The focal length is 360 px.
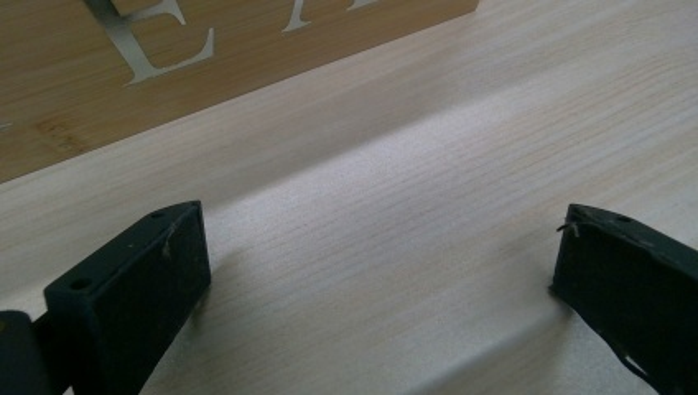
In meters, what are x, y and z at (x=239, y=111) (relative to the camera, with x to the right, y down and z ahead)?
(-0.037, -0.030, 0.121)

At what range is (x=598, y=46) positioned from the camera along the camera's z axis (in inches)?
5.31

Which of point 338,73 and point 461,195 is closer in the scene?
point 461,195

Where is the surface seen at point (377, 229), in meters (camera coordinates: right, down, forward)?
(0.008, 0.009, 0.103)

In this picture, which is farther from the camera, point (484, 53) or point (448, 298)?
point (484, 53)

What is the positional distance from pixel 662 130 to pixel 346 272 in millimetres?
115

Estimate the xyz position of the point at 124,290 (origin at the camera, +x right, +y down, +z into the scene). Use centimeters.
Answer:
(-3.8, 1.5, 5.9)

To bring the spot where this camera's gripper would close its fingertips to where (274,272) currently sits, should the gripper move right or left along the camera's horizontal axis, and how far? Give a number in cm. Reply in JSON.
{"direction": "left", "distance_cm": 3.0}

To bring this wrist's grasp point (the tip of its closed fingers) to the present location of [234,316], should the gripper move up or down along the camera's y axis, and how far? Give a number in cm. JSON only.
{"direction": "down", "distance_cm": 2.4}

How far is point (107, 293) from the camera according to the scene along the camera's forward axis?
0.06m

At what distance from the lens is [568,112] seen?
121 millimetres

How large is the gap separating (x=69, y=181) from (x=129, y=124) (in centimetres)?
2.5

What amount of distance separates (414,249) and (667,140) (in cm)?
9.4

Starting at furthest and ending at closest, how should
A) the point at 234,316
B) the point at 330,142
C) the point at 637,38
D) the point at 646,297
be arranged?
the point at 637,38, the point at 330,142, the point at 234,316, the point at 646,297

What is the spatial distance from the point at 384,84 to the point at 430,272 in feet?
0.22

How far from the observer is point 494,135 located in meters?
0.12

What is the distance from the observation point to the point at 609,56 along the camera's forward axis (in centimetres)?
13.3

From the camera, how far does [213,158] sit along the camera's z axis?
113mm

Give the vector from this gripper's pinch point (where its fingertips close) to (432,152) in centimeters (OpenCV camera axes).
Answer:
(1.7, -2.2, 0.1)

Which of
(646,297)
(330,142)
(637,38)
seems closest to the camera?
(646,297)

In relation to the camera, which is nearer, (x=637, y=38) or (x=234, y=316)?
(x=234, y=316)

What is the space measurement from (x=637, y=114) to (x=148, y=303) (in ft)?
0.51

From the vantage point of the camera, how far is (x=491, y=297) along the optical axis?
0.311 feet

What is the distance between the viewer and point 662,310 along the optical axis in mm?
62

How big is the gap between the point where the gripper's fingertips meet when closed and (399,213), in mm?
10

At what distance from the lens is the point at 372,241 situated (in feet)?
0.33

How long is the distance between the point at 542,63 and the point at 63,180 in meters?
0.17
